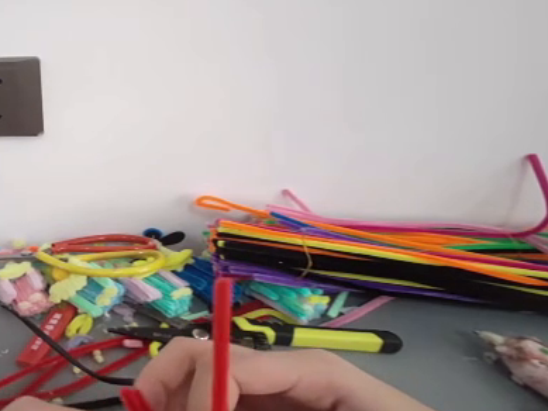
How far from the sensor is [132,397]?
18.2 cm

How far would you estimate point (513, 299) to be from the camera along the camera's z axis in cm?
47.9

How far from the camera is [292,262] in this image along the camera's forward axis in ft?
1.255

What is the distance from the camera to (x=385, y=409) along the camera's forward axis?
210mm

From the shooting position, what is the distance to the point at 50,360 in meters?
0.299

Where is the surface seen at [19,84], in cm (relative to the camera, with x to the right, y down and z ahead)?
(-17.5, -12.0, 28.4)

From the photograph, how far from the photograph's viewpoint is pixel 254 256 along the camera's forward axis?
1.204 feet

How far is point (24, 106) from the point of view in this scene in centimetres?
29.9

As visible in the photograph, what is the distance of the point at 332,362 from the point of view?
21.6cm

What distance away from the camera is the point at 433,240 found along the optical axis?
50.4cm
